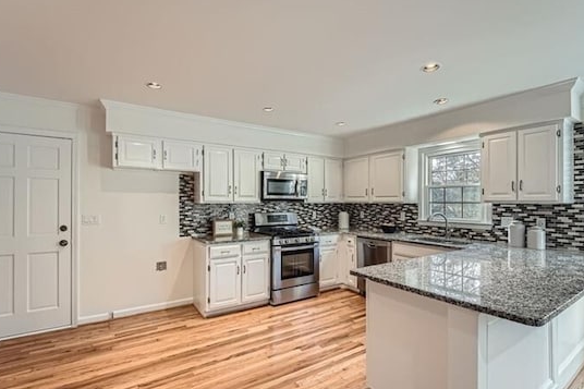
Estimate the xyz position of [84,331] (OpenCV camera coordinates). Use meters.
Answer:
(-2.18, 1.45, 3.20)

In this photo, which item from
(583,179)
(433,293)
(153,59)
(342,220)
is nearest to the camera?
(433,293)

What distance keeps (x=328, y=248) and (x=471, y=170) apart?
2201 millimetres

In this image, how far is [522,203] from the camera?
3.03 metres

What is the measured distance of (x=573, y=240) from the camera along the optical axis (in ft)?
9.19

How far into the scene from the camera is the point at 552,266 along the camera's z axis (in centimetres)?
209

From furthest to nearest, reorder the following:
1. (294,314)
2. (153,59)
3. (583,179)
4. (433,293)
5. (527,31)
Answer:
1. (294,314)
2. (583,179)
3. (153,59)
4. (527,31)
5. (433,293)

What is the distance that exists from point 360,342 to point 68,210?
11.1 ft

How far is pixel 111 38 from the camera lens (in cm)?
204

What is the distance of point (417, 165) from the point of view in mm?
4362

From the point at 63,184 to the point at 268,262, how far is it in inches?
97.2

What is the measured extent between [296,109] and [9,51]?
244 centimetres

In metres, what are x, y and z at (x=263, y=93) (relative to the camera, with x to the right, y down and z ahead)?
(-0.28, -0.98, 3.00)

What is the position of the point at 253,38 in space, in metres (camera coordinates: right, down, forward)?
(-0.25, -1.02, 2.02)

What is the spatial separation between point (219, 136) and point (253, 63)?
176 cm

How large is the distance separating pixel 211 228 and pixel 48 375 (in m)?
2.20

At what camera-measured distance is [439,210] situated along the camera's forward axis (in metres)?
4.18

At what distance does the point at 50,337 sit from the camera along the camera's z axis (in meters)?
3.08

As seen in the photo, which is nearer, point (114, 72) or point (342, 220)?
point (114, 72)

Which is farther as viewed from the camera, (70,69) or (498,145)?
(498,145)

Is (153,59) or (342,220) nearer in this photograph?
(153,59)

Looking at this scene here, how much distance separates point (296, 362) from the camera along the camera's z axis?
8.38 ft

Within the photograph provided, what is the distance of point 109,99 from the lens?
3.20m
